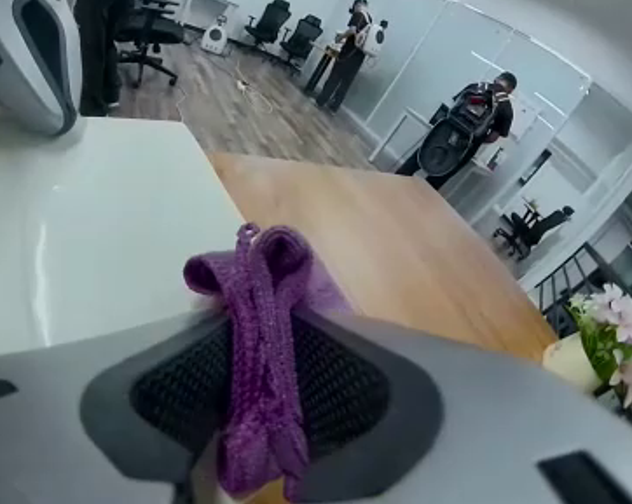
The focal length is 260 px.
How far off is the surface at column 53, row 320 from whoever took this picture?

Depth: 7.4 cm.

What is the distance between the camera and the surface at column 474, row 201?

It's roughly 310.5 cm from the lens.

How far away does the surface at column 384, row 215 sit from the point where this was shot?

Around 42.1 cm.

